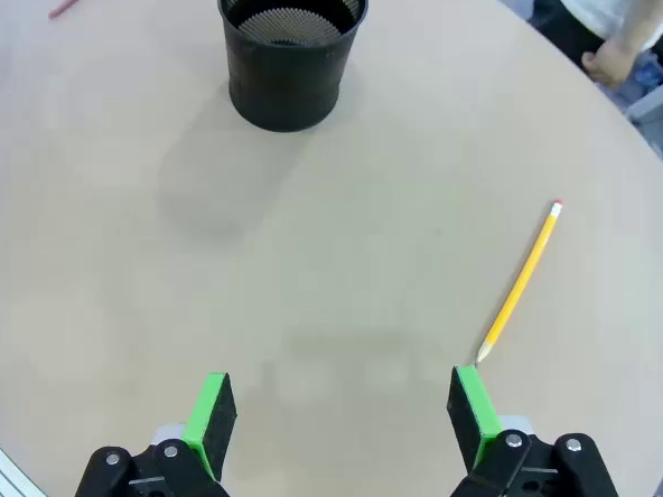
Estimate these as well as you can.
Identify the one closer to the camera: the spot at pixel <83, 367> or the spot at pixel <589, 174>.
It's the spot at pixel <83, 367>.
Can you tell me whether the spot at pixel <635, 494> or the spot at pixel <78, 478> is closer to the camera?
The spot at pixel <78, 478>, by the look of it.
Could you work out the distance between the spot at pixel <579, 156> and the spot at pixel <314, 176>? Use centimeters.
Close to 24.7 cm.
